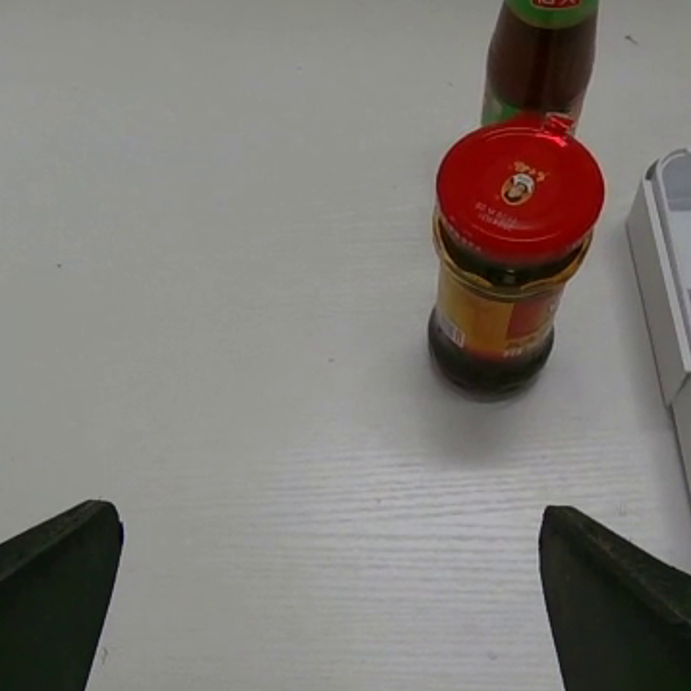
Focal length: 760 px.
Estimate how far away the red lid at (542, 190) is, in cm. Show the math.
Actual size ≈ 6.4 cm
Endpoints: (437, 190), (603, 190)
Apparent size = 603 − 437 = 166 px
Distance = focal length × actual size / apparent size = 760 × 6.4 / 166 = 29.3 cm
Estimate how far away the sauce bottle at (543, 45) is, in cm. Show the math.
Actual size ≈ 4.7 cm
Endpoints: (493, 40), (593, 50)
Apparent size = √((593 − 493)² + (50 − 40)²) = 100 px
Distance = focal length × actual size / apparent size = 760 × 4.7 / 100 = 35.7 cm
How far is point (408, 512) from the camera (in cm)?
38.6
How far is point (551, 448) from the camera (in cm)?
39.4
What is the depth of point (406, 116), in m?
0.486
